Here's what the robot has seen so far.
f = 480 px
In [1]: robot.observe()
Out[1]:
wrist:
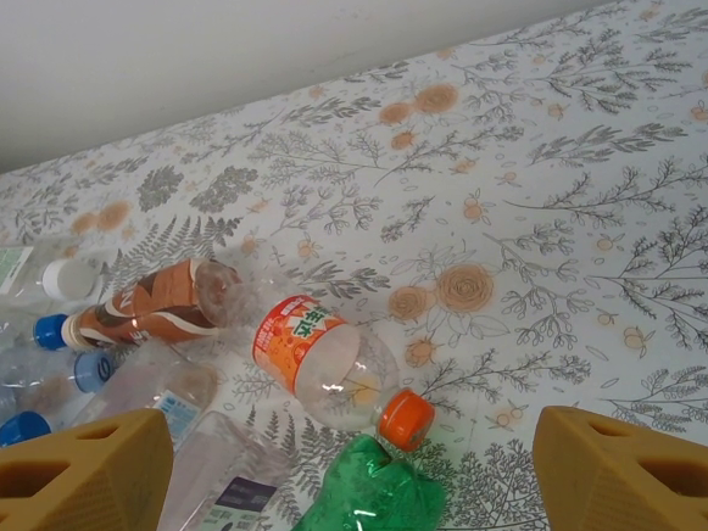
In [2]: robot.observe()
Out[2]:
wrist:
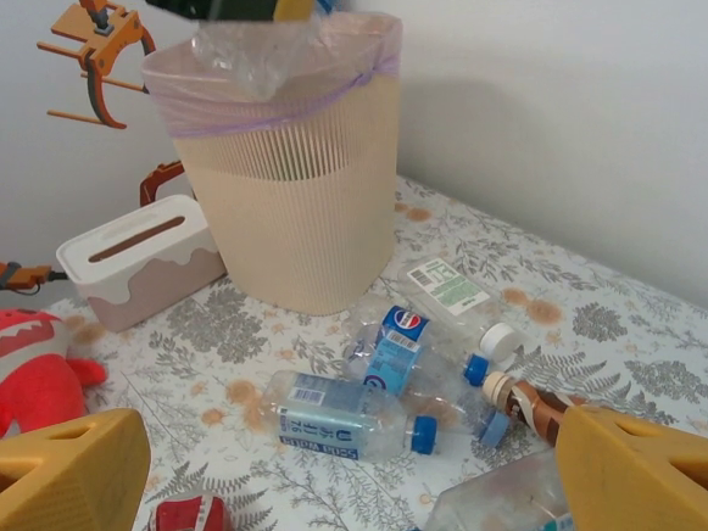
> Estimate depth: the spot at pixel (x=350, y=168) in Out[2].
About 49.8 centimeters
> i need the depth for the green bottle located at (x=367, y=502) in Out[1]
About 23.7 centimeters
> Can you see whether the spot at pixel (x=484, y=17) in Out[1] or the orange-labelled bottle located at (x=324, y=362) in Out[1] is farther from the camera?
The spot at pixel (x=484, y=17) in Out[1]
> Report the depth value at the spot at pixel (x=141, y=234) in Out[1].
About 48.3 centimeters
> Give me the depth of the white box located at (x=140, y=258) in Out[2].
About 58.3 centimeters
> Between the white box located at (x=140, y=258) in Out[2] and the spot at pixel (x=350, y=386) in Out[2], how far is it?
About 31.4 centimeters
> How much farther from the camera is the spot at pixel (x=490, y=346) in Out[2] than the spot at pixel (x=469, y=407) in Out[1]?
20.5 centimeters
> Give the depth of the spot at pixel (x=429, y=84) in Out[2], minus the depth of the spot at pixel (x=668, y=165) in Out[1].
45.4 centimeters
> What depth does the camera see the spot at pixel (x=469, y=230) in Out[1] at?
About 36.0 centimeters
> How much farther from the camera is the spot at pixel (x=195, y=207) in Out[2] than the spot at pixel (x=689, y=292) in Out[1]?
38.7 centimeters
